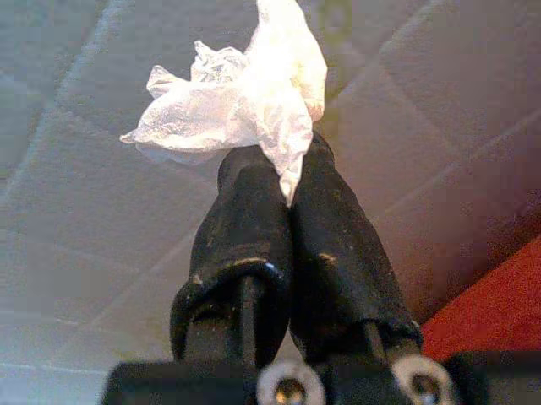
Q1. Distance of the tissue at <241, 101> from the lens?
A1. Close to 8.1 cm.

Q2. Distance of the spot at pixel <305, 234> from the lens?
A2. Close to 5.8 cm.

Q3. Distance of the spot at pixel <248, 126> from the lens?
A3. Close to 7.9 cm.

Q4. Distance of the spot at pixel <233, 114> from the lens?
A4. Close to 8.3 cm.

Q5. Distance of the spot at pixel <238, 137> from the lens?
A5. Close to 8.2 cm.

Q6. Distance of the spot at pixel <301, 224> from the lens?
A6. Close to 5.9 cm.

